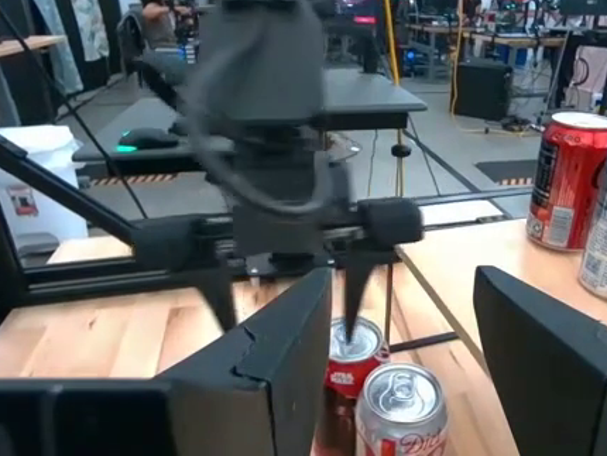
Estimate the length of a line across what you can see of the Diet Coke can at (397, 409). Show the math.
Physical span ≈ 5.8 cm
Edges: (357, 409), (445, 409)
Apparent span = 445 − 357 = 88 px
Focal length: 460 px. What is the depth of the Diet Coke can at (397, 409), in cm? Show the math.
Depth = focal length × physical span ÷ apparent span = 460 × 5.8 ÷ 88 = 30.3 cm
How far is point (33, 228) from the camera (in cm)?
209.2
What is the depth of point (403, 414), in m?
0.297
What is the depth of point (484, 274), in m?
0.101
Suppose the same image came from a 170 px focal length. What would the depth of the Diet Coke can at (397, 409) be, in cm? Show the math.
Depth = focal length × physical span ÷ apparent span = 170 × 5.8 ÷ 88 = 11.2 cm
